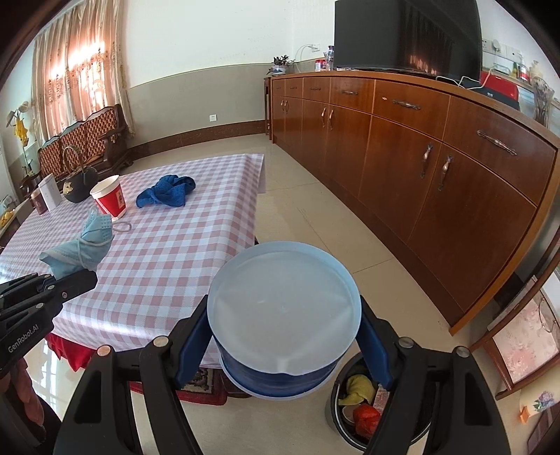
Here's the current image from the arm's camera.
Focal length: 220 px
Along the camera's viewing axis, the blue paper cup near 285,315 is 85 mm out.
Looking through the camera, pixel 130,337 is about 190 mm away.
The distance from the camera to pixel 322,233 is 1035 mm.
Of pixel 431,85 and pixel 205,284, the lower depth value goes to pixel 205,284.
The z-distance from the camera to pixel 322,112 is 1144 mm.
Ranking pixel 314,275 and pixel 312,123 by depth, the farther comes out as pixel 312,123.
